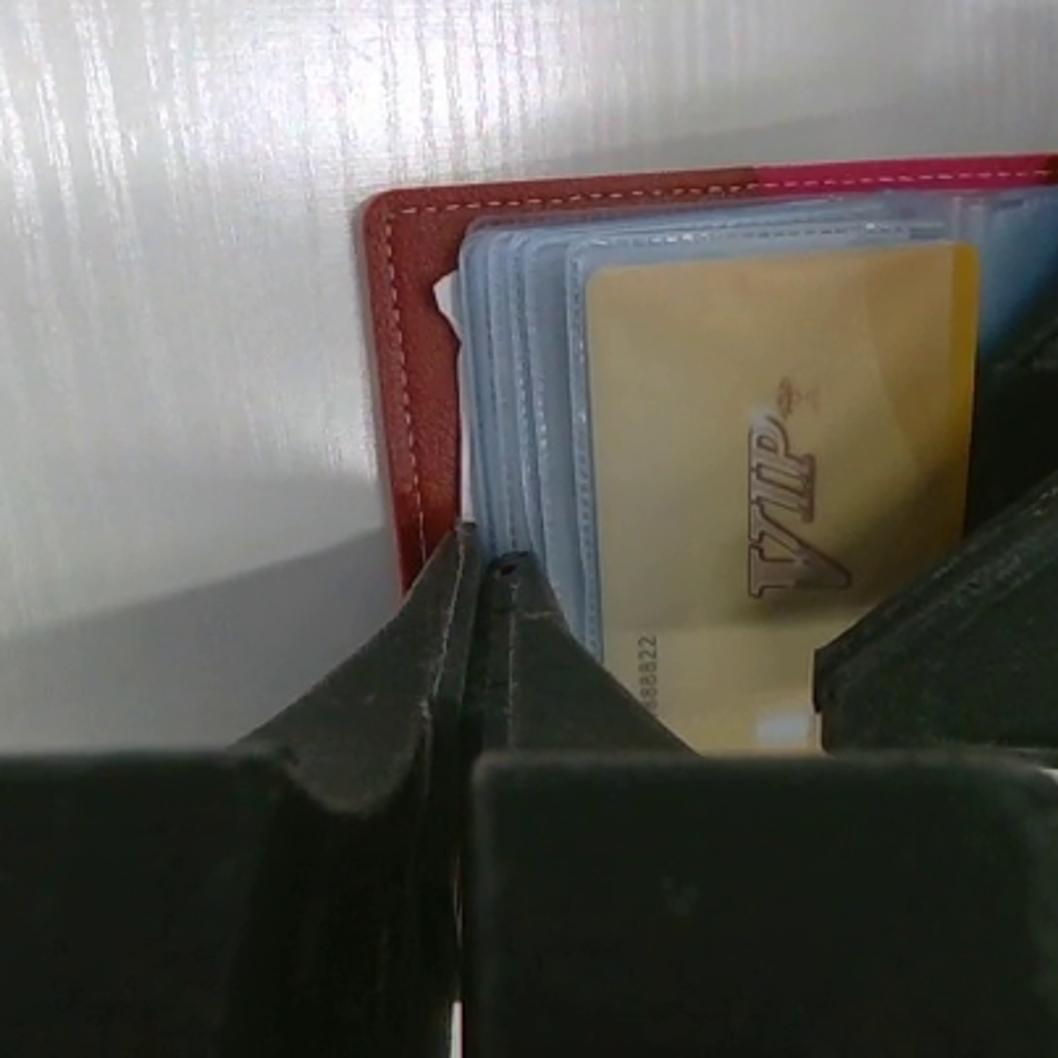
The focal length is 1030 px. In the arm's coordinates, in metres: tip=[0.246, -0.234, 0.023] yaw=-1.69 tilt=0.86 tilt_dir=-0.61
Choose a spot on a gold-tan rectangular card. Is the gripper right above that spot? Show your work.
Gold-tan rectangular card: at (781, 400)
Where the gripper would land: (475, 561)
Gap right in the picture: about 0.032 m
Gap up in the picture: about 0.026 m
Picture right, in the arm's axes = (cos(yaw), sin(yaw)) = (cos(-1.69), sin(-1.69)) = (-0.119, -0.993)
Picture up, in the arm's axes = (-sin(yaw), cos(yaw)) = (0.993, -0.119)
Move = gap right * picture right + gap up * picture up = 0.032 * (-0.119, -0.993) + 0.026 * (0.993, -0.119) = (0.022, -0.035) m
Target = tip + move = (0.246, -0.234) + (0.022, -0.035) = (0.268, -0.269) m
Distance to move = sqrt(0.022^2 + (-0.035)^2) = 0.041 m
Lined up (within 0.02 m)? 0.041 >= 0.02, so no
